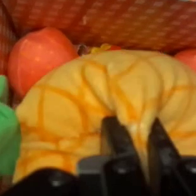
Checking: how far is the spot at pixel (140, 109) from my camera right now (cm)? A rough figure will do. 17cm.
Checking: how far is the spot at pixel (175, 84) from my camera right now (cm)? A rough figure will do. 18cm.
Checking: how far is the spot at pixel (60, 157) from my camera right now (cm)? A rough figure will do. 17cm.
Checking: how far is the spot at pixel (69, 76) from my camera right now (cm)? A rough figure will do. 18cm.
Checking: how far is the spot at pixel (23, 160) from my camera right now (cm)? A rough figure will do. 17cm.
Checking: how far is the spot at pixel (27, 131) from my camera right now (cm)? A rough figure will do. 18cm.
